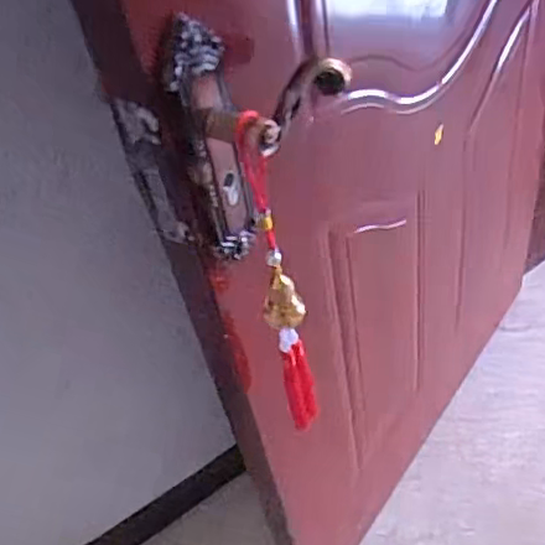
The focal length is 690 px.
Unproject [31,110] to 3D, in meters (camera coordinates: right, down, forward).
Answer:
(-0.233, -0.156, 0.668)

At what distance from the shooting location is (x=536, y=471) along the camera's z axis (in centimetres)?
124.1

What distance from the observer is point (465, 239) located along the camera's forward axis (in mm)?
1419

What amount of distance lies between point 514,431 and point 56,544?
32.75 inches

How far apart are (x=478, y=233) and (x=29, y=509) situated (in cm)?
98.3

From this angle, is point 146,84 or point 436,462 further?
point 436,462

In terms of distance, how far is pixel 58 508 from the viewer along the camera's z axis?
1104mm

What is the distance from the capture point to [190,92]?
426 mm

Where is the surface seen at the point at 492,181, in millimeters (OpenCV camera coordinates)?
(423, -175, 1326)

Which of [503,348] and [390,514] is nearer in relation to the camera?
[390,514]

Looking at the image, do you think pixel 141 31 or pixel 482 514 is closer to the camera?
pixel 141 31

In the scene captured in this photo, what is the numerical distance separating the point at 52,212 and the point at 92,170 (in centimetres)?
6.9

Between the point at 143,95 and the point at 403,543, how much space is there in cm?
99.8

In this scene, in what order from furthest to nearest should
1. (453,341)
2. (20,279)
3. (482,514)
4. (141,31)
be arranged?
(453,341), (482,514), (20,279), (141,31)

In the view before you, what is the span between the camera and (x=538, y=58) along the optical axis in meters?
1.154

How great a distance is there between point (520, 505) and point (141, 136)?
104.9 centimetres

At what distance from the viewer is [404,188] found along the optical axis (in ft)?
4.057

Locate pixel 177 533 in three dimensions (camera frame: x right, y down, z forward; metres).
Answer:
(-0.166, 0.457, 1.216)

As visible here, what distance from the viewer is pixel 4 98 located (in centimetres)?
65.1

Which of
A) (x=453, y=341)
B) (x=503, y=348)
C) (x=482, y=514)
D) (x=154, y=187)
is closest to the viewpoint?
(x=154, y=187)

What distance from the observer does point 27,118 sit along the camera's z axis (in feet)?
2.210

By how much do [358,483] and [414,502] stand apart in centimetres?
11.6

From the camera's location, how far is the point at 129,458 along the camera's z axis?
114.4 cm
